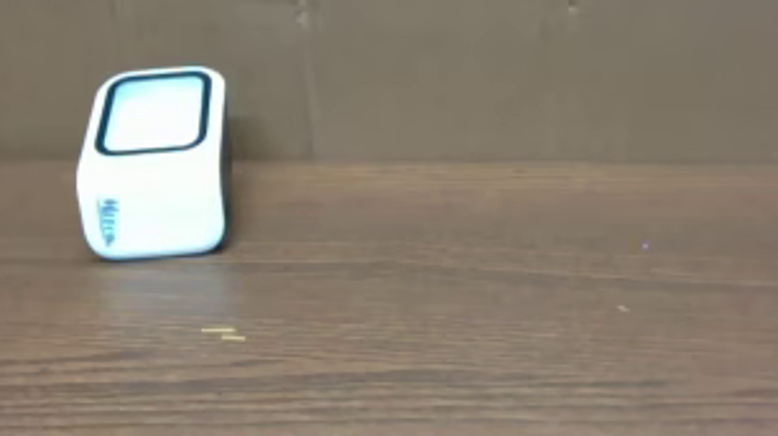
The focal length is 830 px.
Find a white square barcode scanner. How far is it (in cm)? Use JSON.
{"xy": [151, 174], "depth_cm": 51.4}
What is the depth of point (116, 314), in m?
0.477
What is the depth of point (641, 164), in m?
0.613
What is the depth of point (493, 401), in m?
0.386
